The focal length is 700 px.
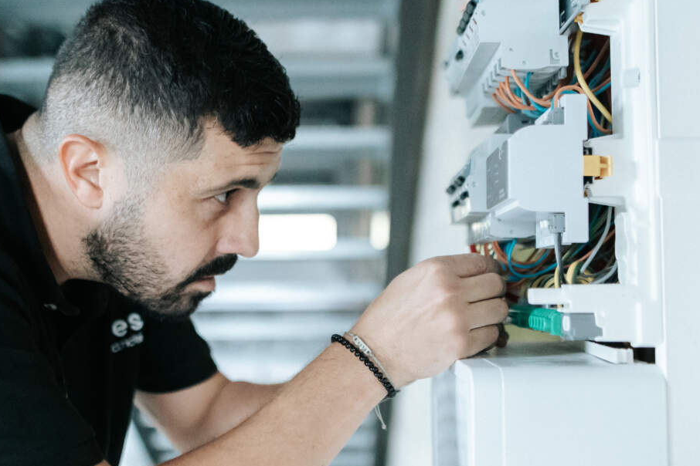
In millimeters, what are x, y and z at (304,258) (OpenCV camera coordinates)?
(-139, 77, 2131)

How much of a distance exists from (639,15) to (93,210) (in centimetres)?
65

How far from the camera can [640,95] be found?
646 millimetres

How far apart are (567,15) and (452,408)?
409mm

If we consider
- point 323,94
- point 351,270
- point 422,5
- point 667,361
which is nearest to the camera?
point 667,361

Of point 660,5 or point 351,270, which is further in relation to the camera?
point 351,270

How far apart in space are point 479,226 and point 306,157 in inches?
54.6

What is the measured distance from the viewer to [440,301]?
0.74m

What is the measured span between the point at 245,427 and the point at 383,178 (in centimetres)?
164

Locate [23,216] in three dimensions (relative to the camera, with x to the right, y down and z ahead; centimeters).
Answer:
(-40, -2, 85)

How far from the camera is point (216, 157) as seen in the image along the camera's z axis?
84 cm

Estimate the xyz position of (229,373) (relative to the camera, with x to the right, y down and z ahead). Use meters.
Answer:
(-0.50, 0.58, 2.85)

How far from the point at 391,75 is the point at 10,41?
1.52 metres

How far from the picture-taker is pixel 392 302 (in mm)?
765

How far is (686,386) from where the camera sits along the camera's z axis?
621 mm

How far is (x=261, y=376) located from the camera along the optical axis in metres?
2.82

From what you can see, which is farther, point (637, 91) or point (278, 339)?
point (278, 339)

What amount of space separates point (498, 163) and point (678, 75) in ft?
0.57

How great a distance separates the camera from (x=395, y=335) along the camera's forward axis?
0.75m

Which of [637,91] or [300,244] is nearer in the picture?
[637,91]

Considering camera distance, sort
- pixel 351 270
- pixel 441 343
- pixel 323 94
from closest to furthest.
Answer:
pixel 441 343, pixel 323 94, pixel 351 270

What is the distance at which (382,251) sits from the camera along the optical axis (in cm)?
215

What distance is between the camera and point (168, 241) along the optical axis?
34.6 inches
